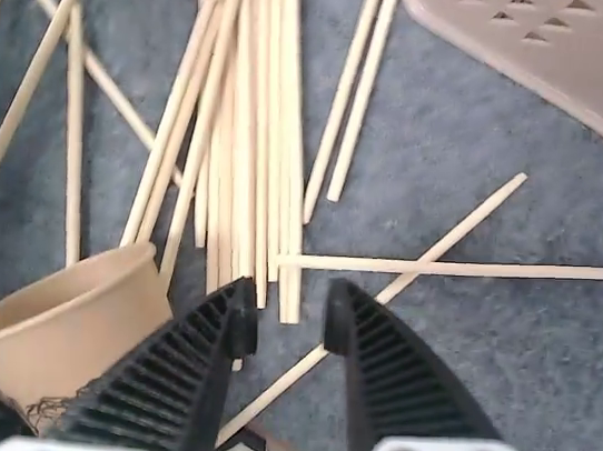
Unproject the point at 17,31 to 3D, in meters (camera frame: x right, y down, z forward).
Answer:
(-0.133, -0.091, 0.233)

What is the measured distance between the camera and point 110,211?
0.770 feet

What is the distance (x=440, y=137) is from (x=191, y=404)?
18.8 cm

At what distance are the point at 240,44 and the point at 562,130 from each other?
15.9cm

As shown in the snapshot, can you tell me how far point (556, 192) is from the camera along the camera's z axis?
24.1cm

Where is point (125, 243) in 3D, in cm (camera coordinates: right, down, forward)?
(-8.1, 0.8, 23.0)

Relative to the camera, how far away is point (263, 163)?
9.27 inches

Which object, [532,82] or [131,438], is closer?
[131,438]

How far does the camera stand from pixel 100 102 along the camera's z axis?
0.770ft

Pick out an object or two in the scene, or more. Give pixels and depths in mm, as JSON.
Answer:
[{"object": "basket", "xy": [532, 36], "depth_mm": 204}]

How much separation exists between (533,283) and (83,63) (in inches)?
9.27

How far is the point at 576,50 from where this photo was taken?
0.198 m

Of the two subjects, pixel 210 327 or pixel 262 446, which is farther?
pixel 262 446

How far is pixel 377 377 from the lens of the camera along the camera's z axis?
3.89 inches

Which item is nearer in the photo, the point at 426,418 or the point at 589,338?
the point at 426,418

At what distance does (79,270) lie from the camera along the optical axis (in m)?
0.224

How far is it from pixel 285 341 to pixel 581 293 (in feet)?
0.467

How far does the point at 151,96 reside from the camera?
0.772ft
